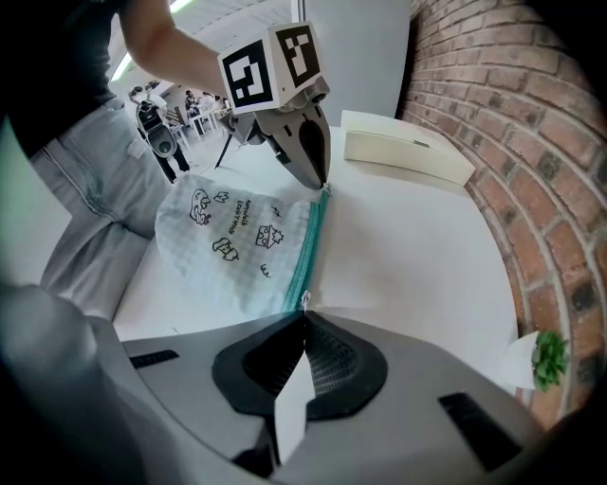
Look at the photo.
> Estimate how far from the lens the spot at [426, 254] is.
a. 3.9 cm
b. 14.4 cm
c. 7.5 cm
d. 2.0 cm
b
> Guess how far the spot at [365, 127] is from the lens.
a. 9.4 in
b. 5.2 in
a
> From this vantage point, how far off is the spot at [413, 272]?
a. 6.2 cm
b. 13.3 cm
b
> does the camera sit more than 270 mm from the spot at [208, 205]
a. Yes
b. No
b
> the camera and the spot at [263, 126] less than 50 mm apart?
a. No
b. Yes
a
